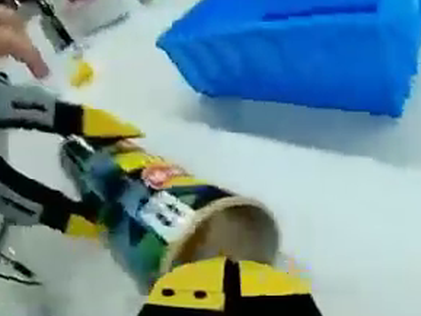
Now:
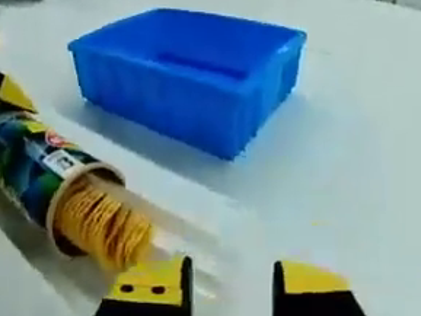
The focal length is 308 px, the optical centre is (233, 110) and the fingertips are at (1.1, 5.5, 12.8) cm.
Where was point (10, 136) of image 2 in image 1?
[103, 182]
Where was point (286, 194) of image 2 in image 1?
out of view
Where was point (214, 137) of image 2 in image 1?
[368, 90]
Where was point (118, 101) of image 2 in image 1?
[233, 82]
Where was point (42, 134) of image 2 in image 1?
[140, 172]
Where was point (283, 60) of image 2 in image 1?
out of view
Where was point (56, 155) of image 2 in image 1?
[156, 202]
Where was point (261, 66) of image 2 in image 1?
out of view
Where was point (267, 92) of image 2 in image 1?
[408, 17]
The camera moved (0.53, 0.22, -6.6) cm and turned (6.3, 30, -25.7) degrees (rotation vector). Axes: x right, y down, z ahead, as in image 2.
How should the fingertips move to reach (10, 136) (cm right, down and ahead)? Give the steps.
Same point in image 1: (103, 182)
Lens distortion: too large to triangulate
Estimated depth ≈ 17.8 cm
Right of the camera ≈ -16.0 cm
Down from the camera ≈ 1.9 cm
From the fingertips = (right, down, depth) - fingertips = (-16.0, 1.9, 17.8) - (1.1, 5.5, 12.8) = (-17.1, -3.6, 5.0) cm
Between the fingers? no
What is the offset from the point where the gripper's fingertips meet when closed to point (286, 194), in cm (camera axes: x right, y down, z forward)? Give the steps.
Same point in image 1: out of view, so can't triangulate
Estimated depth ≈ 23.7 cm
Right of the camera ≈ 4.2 cm
Down from the camera ≈ 6.7 cm
From the fingertips = (right, down, depth) - fingertips = (4.2, 6.7, 23.7) - (1.1, 5.5, 12.8) = (3.1, 1.2, 10.9) cm
Between the fingers? no
